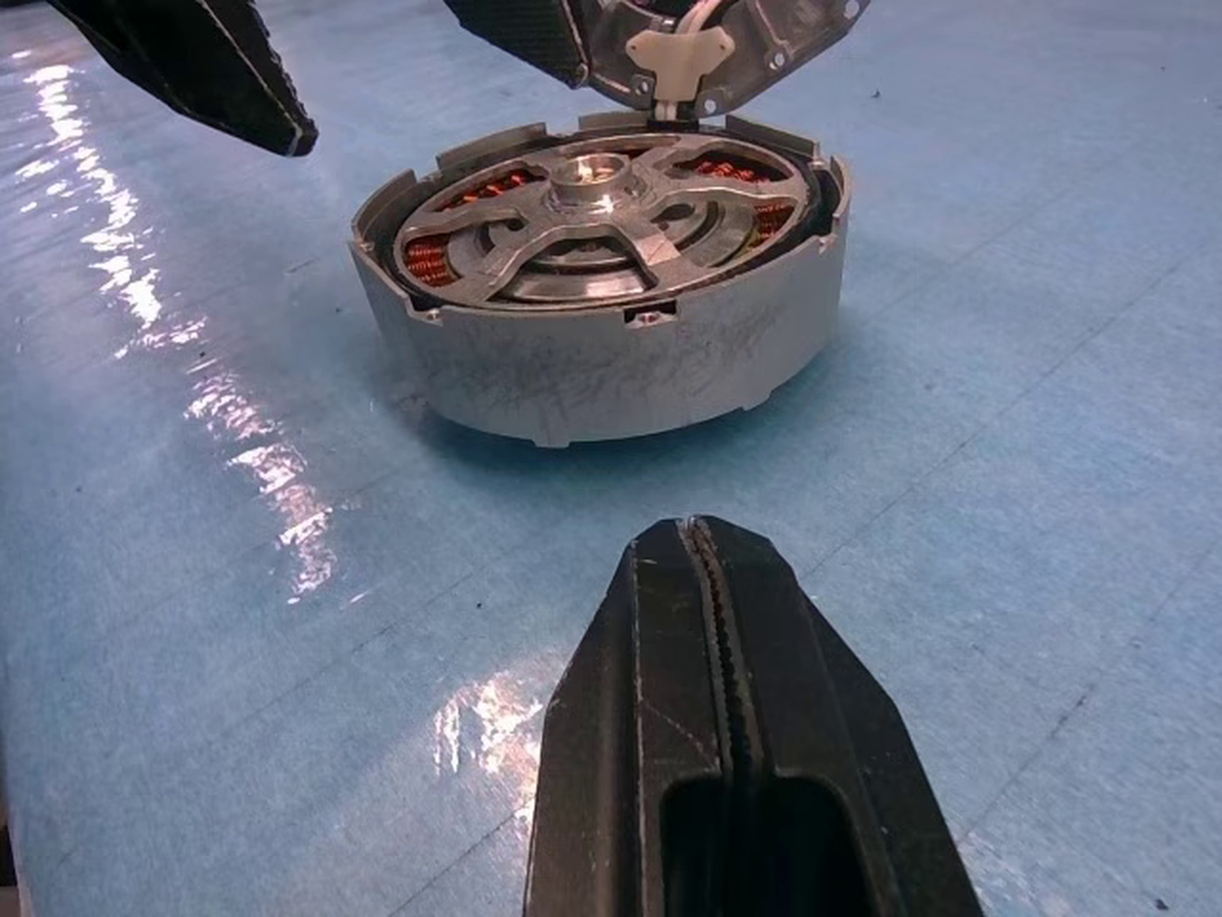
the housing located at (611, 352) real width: 9.2 centimetres
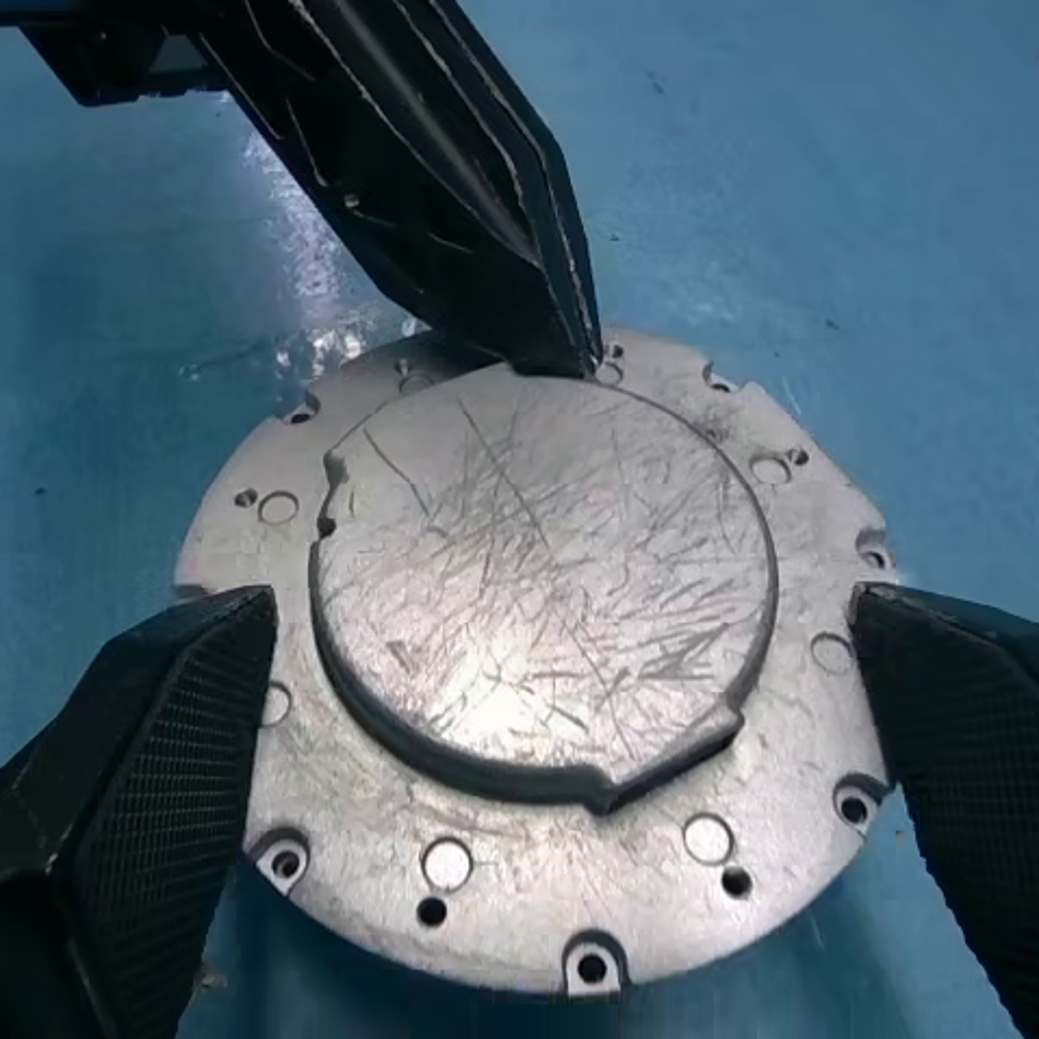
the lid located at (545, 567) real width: 5.5 centimetres
